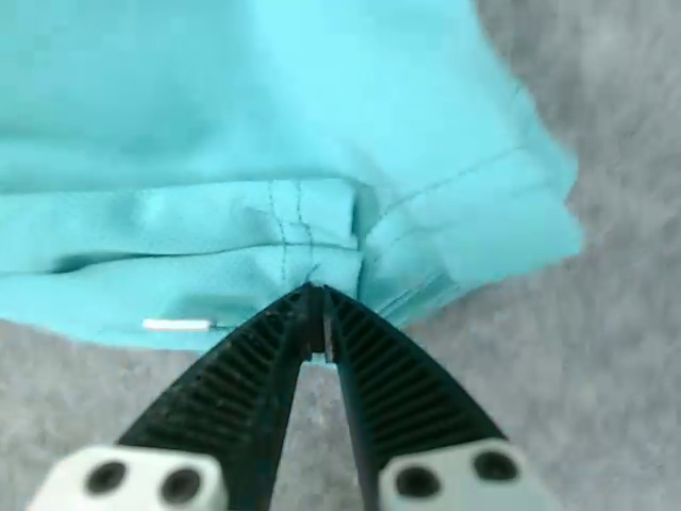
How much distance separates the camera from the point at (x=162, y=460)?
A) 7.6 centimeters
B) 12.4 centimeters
A
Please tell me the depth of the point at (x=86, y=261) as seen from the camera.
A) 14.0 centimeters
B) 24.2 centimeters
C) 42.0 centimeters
A
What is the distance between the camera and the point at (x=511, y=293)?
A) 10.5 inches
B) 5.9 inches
B
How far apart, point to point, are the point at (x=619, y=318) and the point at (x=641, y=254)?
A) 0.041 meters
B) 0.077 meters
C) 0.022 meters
C
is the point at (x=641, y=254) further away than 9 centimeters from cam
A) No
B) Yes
B
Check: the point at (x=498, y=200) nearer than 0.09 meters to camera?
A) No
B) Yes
A
